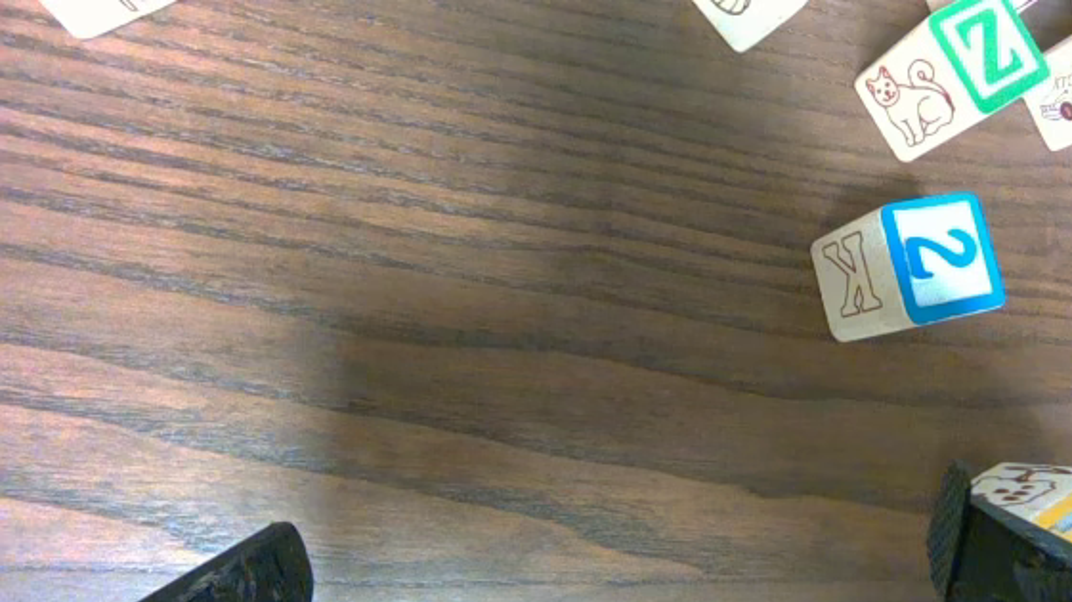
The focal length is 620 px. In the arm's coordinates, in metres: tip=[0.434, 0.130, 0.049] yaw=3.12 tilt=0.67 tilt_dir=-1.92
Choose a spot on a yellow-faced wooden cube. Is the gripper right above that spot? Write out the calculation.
Yellow-faced wooden cube: at (1069, 515)
Where the gripper would land: (548, 531)
Gap right in the image ≈ 0.121 m
Gap up in the image ≈ 0.005 m
Image right, in the arm's axes = (cos(yaw), sin(yaw)) = (cos(3.12), sin(3.12)) = (-1.000, 0.022)
Image up, in the arm's axes = (-sin(yaw), cos(yaw)) = (-0.022, -1.000)
Move = gap right · image right + gap up · image up = 0.121 · (-1.000, 0.022) + 0.005 · (-0.022, -1.000) = (-0.121, -0.002) m
Target = tip + move = (0.434, 0.130) + (-0.121, -0.002) = (0.313, 0.128) m
Length of the move = √((-0.121)² + (-0.002)²) = 0.121 m
Lined up (within 0.02 m)? 0.121 ≥ 0.02, so no
